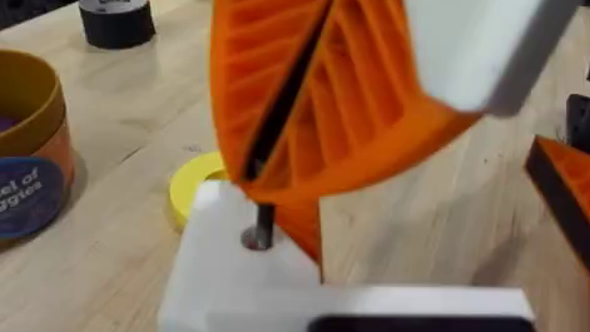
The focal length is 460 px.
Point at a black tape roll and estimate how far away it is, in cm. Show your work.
Location: (115, 9)
Edges: (84, 25), (150, 11)
Size in the image = √((150 − 84)² + (25 − 11)²) = 67 px
Real size ≈ 8.1 cm
Depth = focal length × real size / size in the image = 460 × 8.1 / 67 = 55.6 cm
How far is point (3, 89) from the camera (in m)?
0.374
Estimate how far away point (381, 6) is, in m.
0.115
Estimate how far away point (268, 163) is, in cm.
13.7
